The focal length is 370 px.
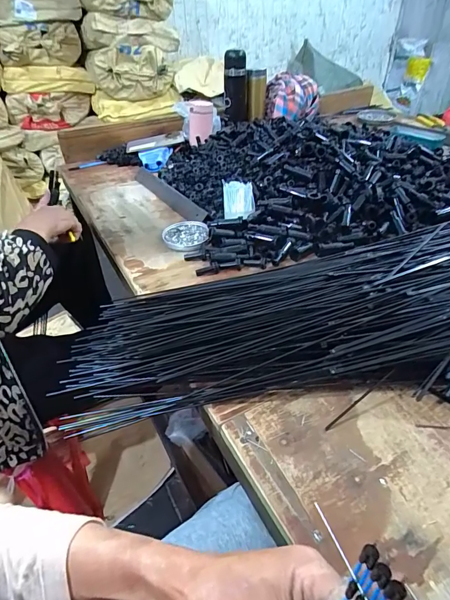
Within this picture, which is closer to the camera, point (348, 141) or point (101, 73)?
point (348, 141)

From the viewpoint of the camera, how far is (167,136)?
40.84 inches

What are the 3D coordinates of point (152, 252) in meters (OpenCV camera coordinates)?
(-0.131, -0.085, 0.669)

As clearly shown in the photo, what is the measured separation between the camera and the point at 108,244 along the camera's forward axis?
69.9cm

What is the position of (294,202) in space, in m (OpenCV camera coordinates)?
(0.129, -0.181, 0.692)

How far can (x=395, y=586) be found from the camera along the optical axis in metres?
0.19

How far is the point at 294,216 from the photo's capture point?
68.3 centimetres

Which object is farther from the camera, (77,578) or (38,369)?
(38,369)

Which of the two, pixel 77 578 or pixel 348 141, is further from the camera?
pixel 348 141

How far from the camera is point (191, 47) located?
2.25 meters

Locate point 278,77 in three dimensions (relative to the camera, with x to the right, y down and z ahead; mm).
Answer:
(164, -677, 1129)

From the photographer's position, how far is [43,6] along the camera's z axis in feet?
5.62

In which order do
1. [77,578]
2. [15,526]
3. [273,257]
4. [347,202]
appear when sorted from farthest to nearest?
[347,202]
[273,257]
[15,526]
[77,578]

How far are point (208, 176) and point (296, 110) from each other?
0.47m

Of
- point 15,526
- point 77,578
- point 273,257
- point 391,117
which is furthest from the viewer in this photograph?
point 391,117

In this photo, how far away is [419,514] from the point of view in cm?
33.2

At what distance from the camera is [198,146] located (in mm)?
1012

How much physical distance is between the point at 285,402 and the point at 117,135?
893mm

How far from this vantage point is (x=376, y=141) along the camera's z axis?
0.86 metres

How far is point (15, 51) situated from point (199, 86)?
862 millimetres

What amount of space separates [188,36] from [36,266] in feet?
7.38

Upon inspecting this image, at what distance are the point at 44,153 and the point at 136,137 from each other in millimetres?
1204

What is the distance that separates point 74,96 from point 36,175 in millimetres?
454
